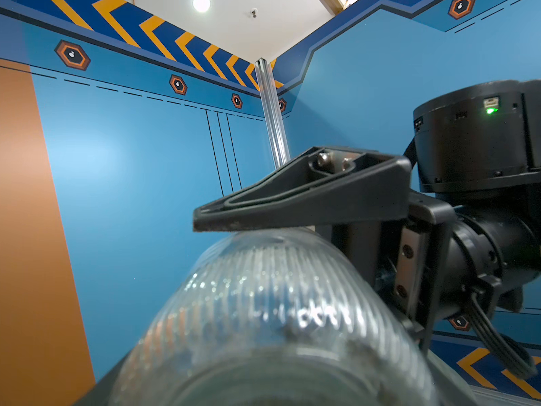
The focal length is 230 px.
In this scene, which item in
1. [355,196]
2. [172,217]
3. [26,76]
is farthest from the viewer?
[172,217]

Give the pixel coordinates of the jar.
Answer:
(274, 310)

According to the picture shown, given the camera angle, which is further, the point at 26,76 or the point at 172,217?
the point at 172,217

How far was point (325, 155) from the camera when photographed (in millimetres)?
114

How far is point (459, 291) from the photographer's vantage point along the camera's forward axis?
0.11m

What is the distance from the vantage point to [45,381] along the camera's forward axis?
1.035 feet

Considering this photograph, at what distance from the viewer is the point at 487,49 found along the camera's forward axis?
1.507ft

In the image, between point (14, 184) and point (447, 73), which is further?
point (447, 73)

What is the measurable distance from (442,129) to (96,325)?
1.622 ft

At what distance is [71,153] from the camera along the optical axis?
0.37 metres

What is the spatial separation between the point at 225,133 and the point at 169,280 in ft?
1.25

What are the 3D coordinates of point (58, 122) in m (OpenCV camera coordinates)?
(-0.335, -0.120, 0.363)

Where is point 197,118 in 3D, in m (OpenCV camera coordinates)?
(-0.184, -0.198, 0.572)

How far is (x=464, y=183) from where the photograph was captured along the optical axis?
0.425ft

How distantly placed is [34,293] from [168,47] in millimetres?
517

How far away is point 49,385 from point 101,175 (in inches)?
11.37

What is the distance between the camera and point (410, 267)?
100mm

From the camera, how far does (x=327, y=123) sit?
69.3 cm
